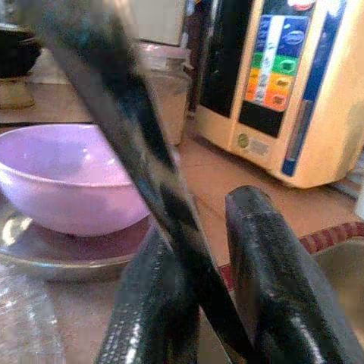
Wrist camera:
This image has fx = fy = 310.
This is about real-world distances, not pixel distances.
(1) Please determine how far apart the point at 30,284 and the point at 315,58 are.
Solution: Around 32.5 centimeters.
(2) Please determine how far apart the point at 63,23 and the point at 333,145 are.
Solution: Around 35.6 centimeters.
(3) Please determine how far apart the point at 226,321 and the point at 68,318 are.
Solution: Around 14.3 centimeters.
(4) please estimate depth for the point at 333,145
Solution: Around 34.4 centimeters.
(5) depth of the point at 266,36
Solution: Around 35.4 centimeters.
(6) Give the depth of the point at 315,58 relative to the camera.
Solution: Around 31.0 centimeters.
